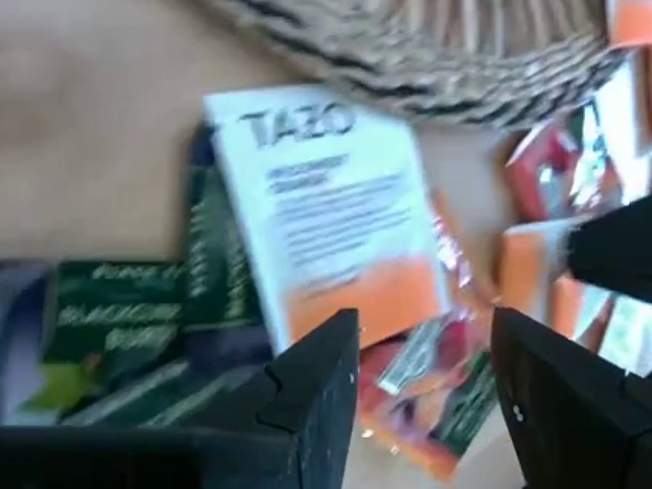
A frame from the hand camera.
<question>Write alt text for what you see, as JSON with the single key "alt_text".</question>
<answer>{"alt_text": "Black gripper fingers in front of a white and orange Tazo sachet, with other colourful sachets and a woven basket nearby."}</answer>
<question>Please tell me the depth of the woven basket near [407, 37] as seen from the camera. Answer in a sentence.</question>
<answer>The woven basket near [407, 37] sits 0.163 metres from the camera.</answer>
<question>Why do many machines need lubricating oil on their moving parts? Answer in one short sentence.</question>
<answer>Oil reduces friction between the parts, so they wear less and stay cooler.</answer>
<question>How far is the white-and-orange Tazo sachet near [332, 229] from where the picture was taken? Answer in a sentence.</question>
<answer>Measured from the camera, the white-and-orange Tazo sachet near [332, 229] is 0.152 metres away.</answer>
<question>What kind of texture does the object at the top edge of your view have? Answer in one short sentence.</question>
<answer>It has a woven texture with light and dark strands along its rim.</answer>
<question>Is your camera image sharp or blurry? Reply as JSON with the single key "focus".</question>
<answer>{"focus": "blurry"}</answer>
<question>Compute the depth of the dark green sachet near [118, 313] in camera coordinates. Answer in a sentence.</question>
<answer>The range from the camera to the dark green sachet near [118, 313] is 0.128 metres.</answer>
